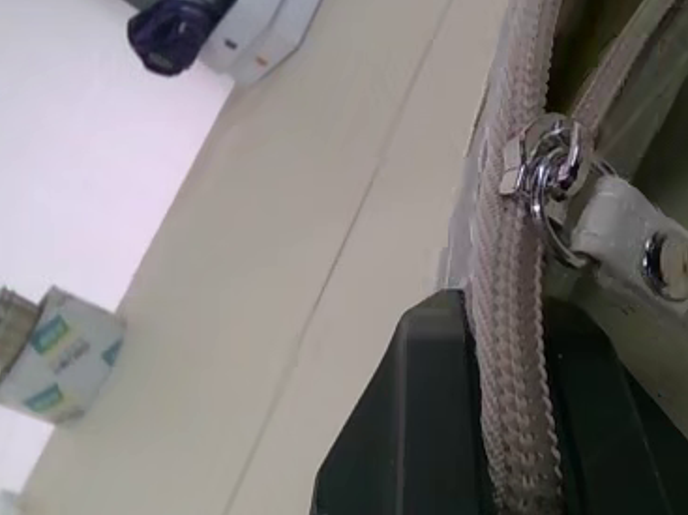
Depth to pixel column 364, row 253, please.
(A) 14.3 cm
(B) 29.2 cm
B
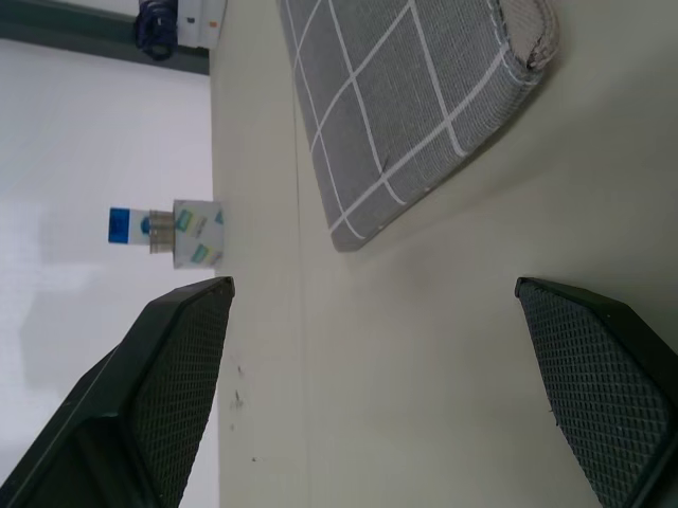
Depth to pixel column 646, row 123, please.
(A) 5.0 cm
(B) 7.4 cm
B
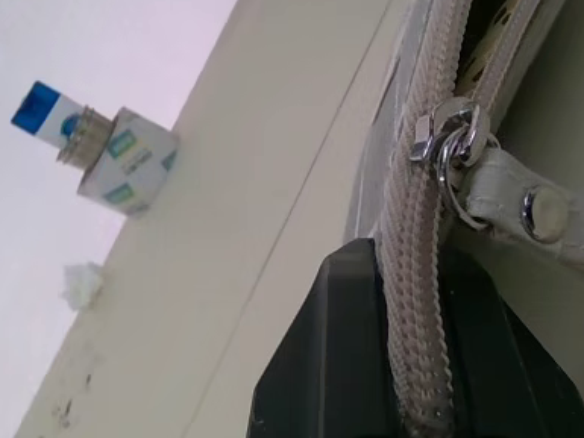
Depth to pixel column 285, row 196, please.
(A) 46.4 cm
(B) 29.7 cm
B
